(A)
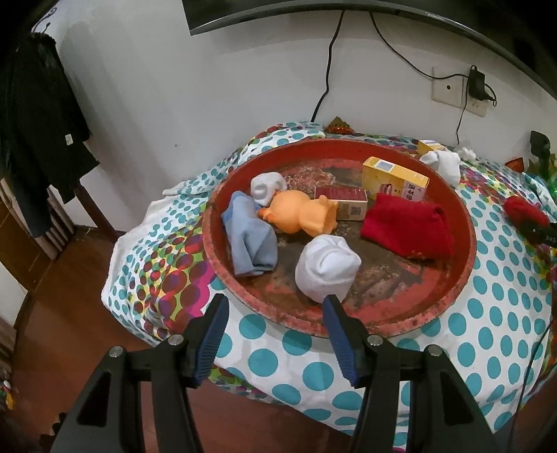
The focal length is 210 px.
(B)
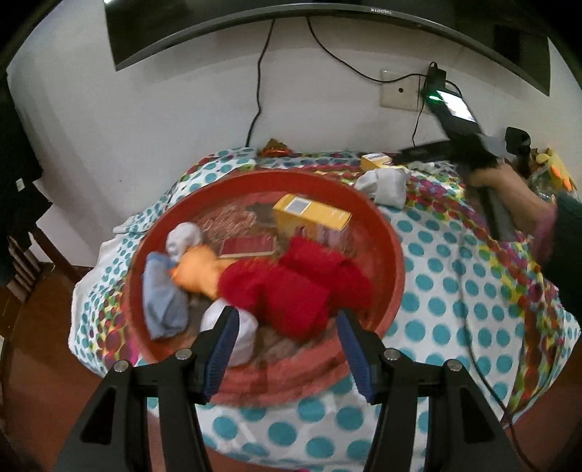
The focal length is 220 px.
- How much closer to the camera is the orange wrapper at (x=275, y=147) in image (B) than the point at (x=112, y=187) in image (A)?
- 431 millimetres
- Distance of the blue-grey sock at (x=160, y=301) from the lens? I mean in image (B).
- 189 millimetres
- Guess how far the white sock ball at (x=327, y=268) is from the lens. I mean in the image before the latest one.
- 150 millimetres
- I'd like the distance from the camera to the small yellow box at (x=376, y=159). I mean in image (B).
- 367 millimetres
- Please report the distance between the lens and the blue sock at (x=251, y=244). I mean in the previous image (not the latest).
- 192 millimetres
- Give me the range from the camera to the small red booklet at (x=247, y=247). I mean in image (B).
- 249 millimetres
